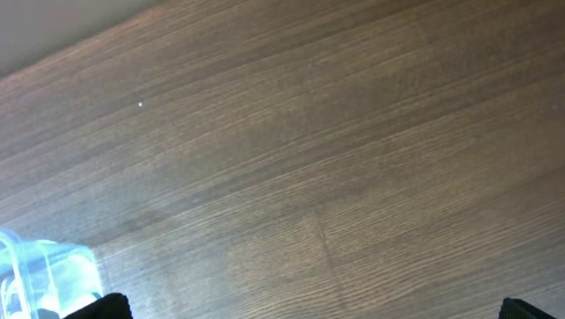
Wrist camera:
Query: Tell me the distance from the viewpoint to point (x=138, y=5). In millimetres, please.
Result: 438 millimetres
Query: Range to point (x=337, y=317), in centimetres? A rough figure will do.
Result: 33 centimetres
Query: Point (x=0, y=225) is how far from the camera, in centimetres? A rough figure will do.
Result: 42 centimetres
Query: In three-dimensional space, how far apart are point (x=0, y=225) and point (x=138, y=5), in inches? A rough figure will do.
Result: 11 inches
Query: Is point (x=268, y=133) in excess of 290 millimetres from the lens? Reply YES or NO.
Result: YES
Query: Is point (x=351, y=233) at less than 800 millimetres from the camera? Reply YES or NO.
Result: YES
